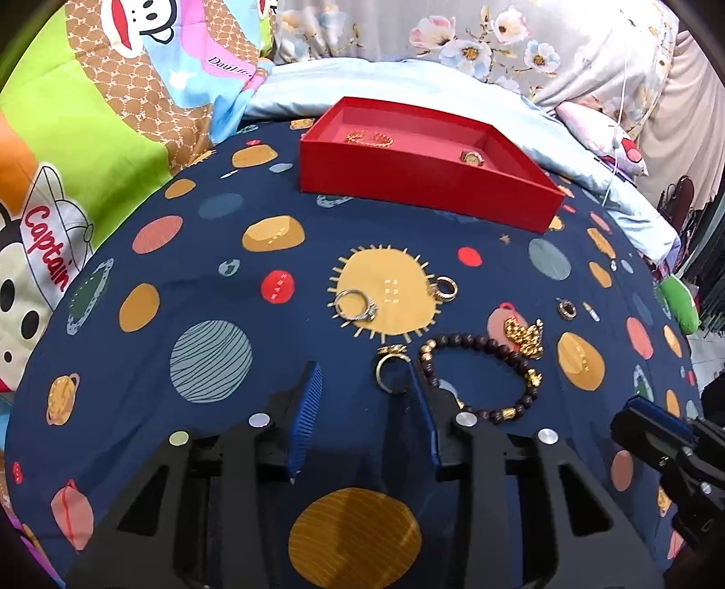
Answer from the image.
Give me the range from the camera to the red tray near x=408, y=177.

Around 209 millimetres.

how far is it the pale blue blanket near x=566, y=150 to the surface at x=266, y=69

Around 792 millimetres.

Which has the larger depth value, the pale blue blanket near x=566, y=150 or the surface at x=141, y=287?

The pale blue blanket near x=566, y=150.

What depth does the camera see the surface at x=295, y=194 at?

Around 228 millimetres.

depth from camera for the surface at x=427, y=123

Around 365 millimetres.

Which is further off, the surface at x=297, y=380 or the surface at x=424, y=294?

The surface at x=424, y=294.

Can you tell how much farther the camera is from the surface at x=266, y=69 than from the surface at x=390, y=120?

Around 153 millimetres.

